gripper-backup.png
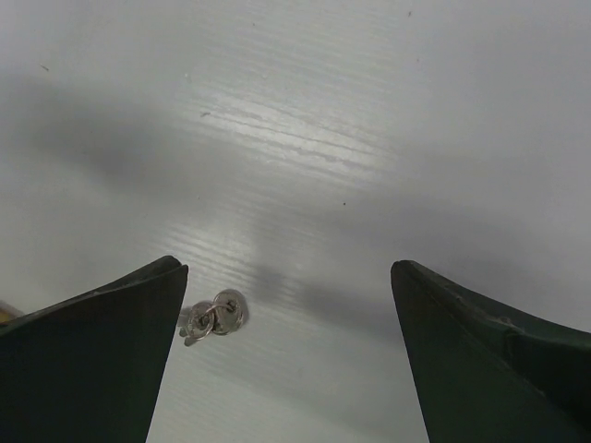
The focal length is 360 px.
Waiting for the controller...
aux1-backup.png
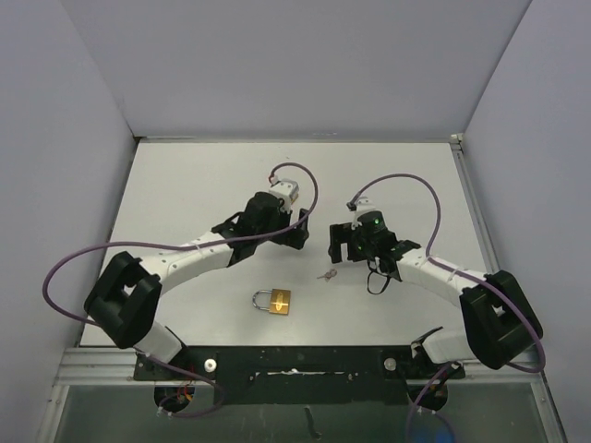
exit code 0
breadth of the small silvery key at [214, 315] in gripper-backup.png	2.1 cm.
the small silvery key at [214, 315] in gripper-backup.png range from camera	20.4 cm.
